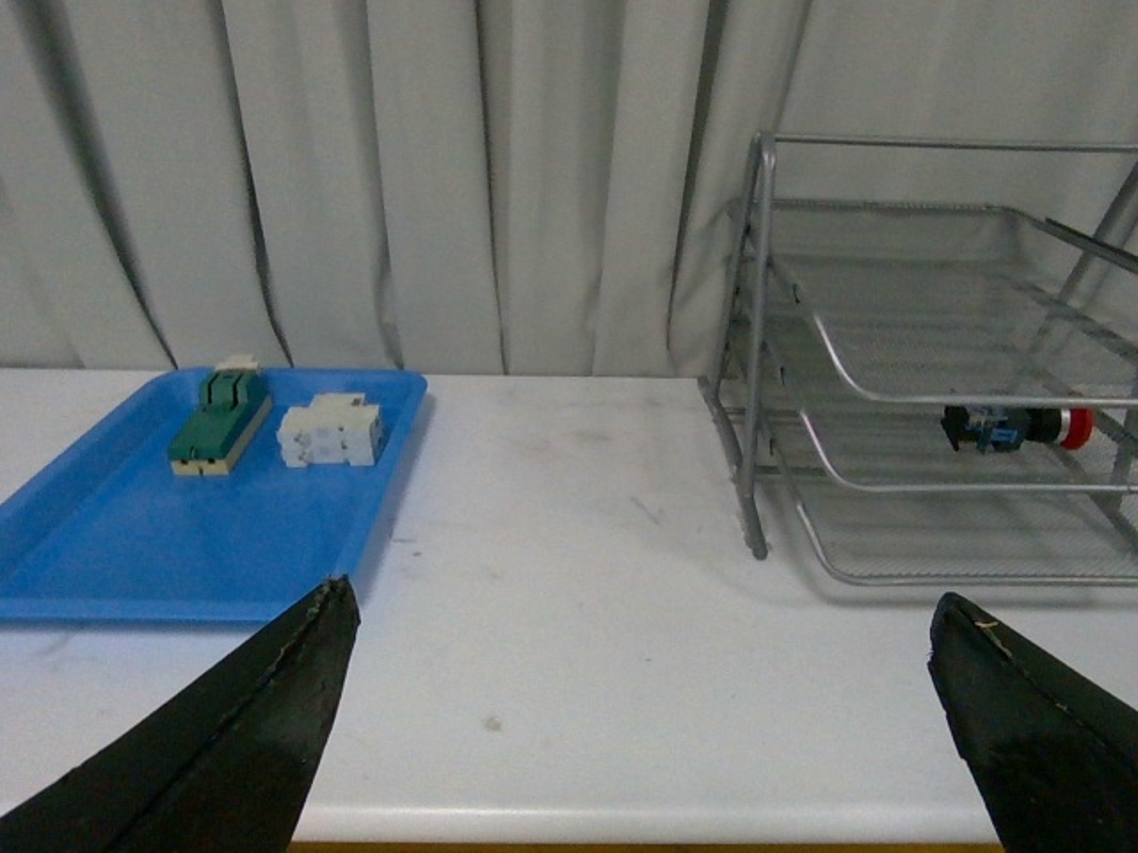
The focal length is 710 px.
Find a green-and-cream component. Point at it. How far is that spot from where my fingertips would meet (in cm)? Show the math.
Where the fingertips would meet: pixel (630, 586), depth: about 10.2 cm
Green-and-cream component: pixel (217, 422), depth: about 61.1 cm
Ahead = object depth - fingertip depth = 61.1 - 10.2 = 50.9 cm
Right of the fingertips: about -31.2 cm
Down from the fingertips: about -3.4 cm
Total distance = sqrt(ahead^2 + right^2 + down^2) = sqrt(50.9^2 + (-31.2)^2 + (-3.4)^2) = 59.8 cm
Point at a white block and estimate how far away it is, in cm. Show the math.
Position in the image: (333, 434)
Opposite edges: (278, 431), (381, 429)
Apparent size = sqrt((381 - 278)^2 + (431 - 429)^2) = 103 px
Actual size: about 8.4 cm
Distance from the camera = focal length * actual size / apparent size = 710 * 8.4 / 103 = 57.9 cm
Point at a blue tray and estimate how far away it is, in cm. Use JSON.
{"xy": [107, 534], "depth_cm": 52.5}
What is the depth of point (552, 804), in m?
0.346
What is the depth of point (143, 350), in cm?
72.6
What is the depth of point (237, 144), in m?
0.618
